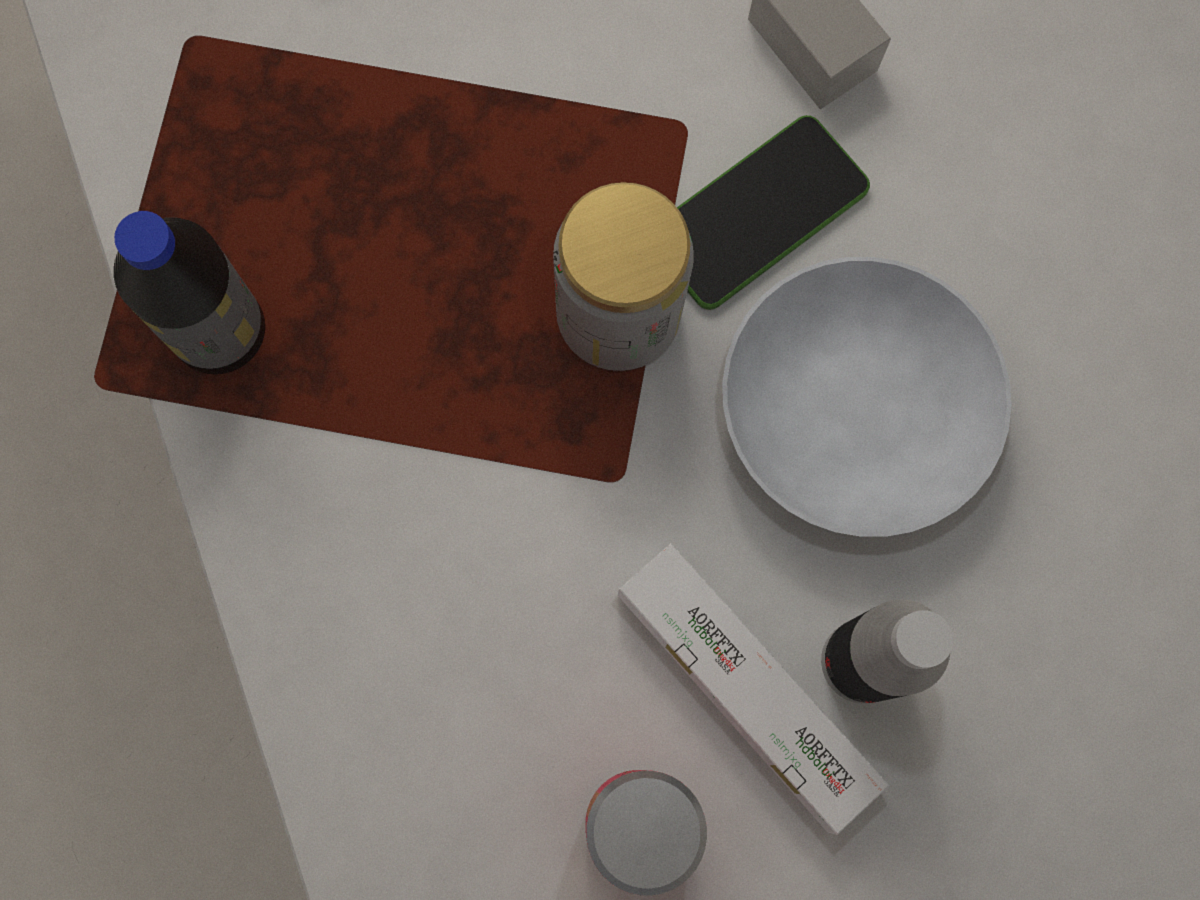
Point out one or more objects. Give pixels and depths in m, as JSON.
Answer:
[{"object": "box", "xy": [752, 690], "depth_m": 0.880}, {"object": "jar", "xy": [621, 275], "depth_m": 0.834}]

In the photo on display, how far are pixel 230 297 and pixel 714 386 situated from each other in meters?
0.317

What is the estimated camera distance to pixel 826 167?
984 mm

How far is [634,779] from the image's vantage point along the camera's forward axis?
0.784m

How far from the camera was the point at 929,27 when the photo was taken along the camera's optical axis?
1018 mm

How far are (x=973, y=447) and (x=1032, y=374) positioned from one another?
7.9 cm

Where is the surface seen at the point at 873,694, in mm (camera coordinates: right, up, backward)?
(160, -143, -837)

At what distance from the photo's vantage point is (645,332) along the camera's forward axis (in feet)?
2.878

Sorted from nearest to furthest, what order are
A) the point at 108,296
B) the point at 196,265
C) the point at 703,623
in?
the point at 196,265
the point at 703,623
the point at 108,296

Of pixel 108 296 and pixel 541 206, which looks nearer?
pixel 541 206

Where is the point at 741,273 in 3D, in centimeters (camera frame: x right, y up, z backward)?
(9.5, 11.9, -96.6)

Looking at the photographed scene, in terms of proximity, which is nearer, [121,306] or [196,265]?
[196,265]

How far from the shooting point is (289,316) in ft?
3.163

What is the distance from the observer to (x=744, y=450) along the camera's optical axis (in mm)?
911

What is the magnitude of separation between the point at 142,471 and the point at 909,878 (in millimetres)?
1123

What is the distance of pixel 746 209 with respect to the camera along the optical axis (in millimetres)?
976

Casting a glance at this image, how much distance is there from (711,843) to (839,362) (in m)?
0.324

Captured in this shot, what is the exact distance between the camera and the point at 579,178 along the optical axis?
988 millimetres
